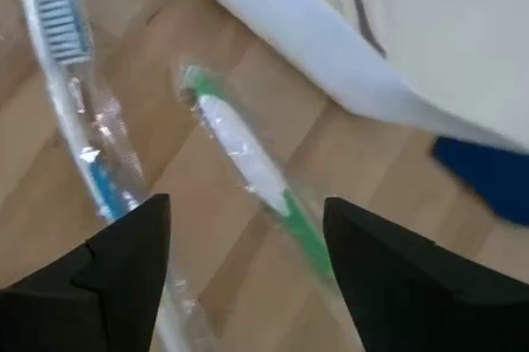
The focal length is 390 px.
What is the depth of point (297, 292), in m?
0.179
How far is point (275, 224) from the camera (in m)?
0.171
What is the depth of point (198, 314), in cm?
16.5
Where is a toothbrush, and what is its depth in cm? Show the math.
Pixel: (224, 122)
Opposite edges: (249, 184), (275, 166)
Size in pixels = sqrt((275 - 249)^2 + (184 - 166)^2) = 32 px
Actual size ≈ 1.4 cm
Depth = focal length * actual size / size in pixels = 390 * 1.4 / 32 = 17.1 cm
